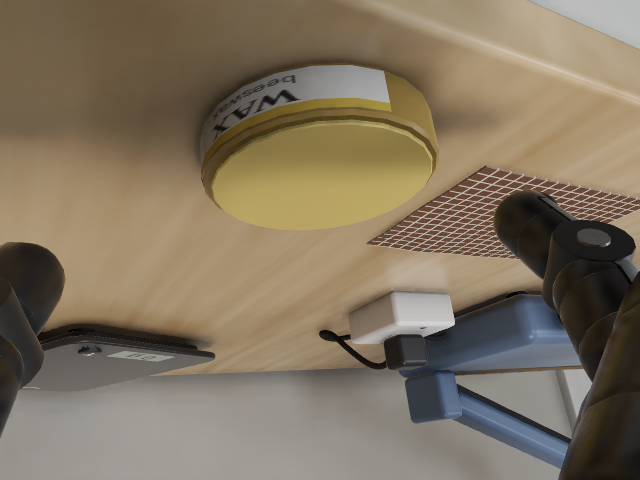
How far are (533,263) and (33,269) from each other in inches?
4.51

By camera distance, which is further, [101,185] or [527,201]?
[101,185]

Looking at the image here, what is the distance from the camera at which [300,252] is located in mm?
330

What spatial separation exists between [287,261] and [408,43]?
7.77 inches

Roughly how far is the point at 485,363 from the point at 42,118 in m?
0.496

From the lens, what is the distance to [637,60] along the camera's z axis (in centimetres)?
22.8

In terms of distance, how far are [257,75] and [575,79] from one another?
11.7cm

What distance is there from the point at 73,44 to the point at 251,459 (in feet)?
2.194

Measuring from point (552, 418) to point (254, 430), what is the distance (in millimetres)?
611

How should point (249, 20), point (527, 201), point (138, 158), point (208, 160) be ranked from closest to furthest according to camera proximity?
point (527, 201)
point (249, 20)
point (208, 160)
point (138, 158)

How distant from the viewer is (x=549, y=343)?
1.569 ft

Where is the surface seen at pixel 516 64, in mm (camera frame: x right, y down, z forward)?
(68, -60, 184)

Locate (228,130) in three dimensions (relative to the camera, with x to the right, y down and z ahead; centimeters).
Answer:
(-3.0, -3.6, 17.4)

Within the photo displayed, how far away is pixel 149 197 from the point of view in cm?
24.2

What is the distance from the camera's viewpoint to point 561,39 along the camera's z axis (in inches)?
7.88

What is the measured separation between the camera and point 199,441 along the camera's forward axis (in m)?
0.696

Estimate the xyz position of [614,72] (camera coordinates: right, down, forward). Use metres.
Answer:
(0.117, -0.067, 0.212)

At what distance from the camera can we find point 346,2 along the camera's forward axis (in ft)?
0.491

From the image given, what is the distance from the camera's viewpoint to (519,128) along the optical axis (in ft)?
0.730

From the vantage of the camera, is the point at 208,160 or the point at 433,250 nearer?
the point at 208,160

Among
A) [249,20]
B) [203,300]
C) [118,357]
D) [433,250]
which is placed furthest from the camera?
[118,357]

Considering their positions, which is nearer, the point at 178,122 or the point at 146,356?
the point at 178,122

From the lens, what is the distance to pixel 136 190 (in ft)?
0.769
